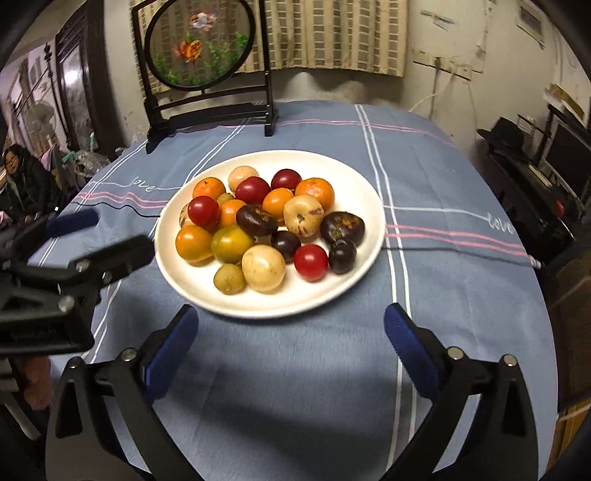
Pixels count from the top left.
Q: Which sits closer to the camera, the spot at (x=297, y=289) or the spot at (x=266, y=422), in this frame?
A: The spot at (x=266, y=422).
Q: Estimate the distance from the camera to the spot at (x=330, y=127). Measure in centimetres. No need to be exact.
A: 44 cm.
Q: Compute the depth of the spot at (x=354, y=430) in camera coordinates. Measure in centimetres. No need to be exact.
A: 12 cm.
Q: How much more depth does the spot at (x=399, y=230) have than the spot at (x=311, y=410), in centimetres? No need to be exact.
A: 11 cm.
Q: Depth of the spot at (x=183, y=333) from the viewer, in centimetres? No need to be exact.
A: 9 cm.
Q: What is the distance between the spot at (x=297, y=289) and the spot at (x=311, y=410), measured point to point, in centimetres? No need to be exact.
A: 11 cm.
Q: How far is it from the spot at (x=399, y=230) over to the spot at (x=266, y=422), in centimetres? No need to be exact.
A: 23 cm.
